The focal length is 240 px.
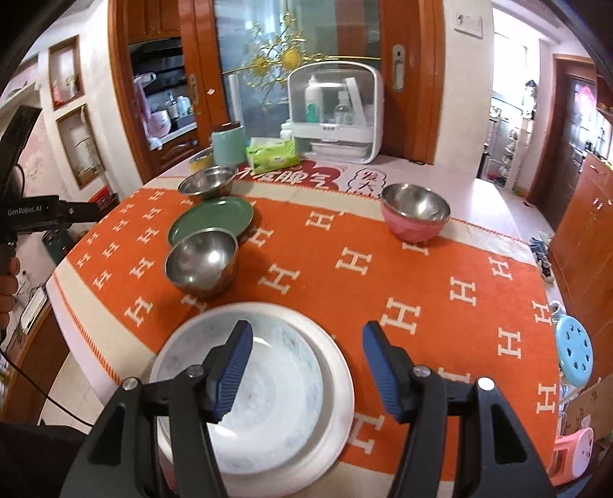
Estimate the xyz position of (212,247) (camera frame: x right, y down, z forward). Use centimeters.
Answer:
(-13.8, -2.3, 32.2)

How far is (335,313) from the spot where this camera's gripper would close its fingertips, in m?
0.156

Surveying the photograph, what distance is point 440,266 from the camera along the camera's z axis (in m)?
0.320

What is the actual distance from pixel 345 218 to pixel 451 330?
26.3 centimetres

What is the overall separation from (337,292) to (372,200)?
9.75 inches

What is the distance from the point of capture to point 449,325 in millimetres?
250

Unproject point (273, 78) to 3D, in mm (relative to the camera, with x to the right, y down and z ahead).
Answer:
(-120, -657, 632)

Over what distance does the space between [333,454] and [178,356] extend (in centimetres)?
19.9

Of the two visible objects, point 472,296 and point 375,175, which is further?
point 375,175

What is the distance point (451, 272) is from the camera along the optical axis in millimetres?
310

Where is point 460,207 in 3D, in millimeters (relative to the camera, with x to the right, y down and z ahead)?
(349, -129, 439)

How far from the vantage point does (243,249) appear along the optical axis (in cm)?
37.3

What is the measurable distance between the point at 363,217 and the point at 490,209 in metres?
0.351

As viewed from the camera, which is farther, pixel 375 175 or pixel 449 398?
pixel 375 175

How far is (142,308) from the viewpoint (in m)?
0.293

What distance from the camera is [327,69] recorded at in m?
0.473

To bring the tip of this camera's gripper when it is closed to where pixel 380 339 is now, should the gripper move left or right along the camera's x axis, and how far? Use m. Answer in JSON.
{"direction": "right", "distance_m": 0.032}

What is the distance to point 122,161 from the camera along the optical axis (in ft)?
3.905

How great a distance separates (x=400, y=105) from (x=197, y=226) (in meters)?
0.649

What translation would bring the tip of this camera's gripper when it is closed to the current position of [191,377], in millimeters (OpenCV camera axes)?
(-41, 3, -62)

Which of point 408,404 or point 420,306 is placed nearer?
point 408,404

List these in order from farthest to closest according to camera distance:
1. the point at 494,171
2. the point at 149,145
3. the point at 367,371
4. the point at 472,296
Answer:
the point at 494,171 > the point at 149,145 > the point at 472,296 > the point at 367,371

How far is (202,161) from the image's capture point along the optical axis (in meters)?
0.622

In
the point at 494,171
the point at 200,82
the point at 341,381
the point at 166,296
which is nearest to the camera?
the point at 341,381

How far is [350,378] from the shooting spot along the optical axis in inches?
8.04

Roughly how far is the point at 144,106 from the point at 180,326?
5.135ft

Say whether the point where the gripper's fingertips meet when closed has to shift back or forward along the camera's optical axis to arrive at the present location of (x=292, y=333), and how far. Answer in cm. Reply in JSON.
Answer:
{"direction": "forward", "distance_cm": 11.8}
